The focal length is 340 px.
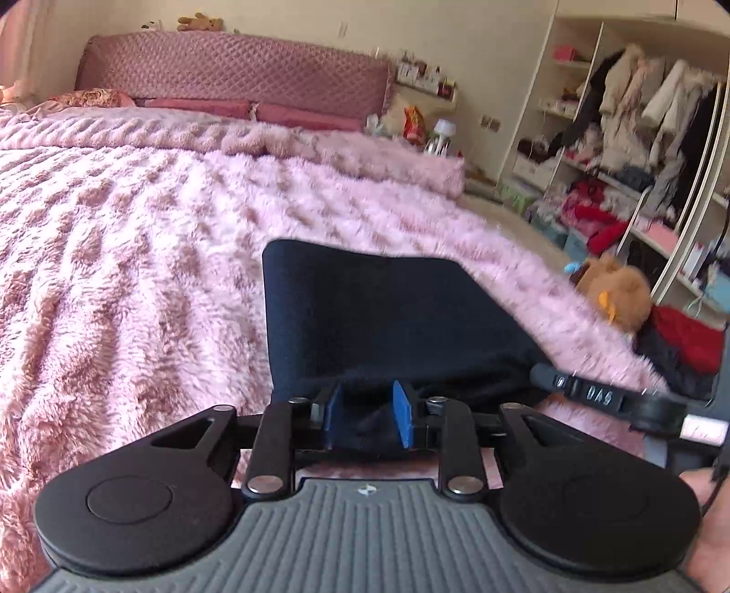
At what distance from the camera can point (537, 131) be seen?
2.219 metres

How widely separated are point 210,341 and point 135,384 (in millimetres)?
73

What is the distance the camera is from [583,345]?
0.340 m

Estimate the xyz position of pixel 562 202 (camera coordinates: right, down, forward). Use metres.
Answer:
(1.261, -0.654, 1.898)

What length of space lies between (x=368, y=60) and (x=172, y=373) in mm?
2041

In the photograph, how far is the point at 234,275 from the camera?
0.327 meters

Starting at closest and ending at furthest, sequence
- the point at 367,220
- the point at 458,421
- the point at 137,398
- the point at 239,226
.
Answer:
the point at 458,421, the point at 137,398, the point at 239,226, the point at 367,220

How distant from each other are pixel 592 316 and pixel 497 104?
232.6 centimetres

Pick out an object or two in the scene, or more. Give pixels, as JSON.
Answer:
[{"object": "wardrobe clothes", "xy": [634, 105]}]

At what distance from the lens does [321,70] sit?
1.588 metres

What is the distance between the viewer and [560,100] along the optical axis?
78.64 inches

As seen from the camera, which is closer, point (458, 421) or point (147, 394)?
point (458, 421)

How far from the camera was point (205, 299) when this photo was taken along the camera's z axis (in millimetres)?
285

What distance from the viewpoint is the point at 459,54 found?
6.018 ft

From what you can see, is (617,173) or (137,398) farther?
(617,173)

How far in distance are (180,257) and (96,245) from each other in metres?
0.113

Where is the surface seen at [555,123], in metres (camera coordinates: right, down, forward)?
(1.459, -1.396, 2.095)

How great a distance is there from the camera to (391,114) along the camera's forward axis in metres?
1.783
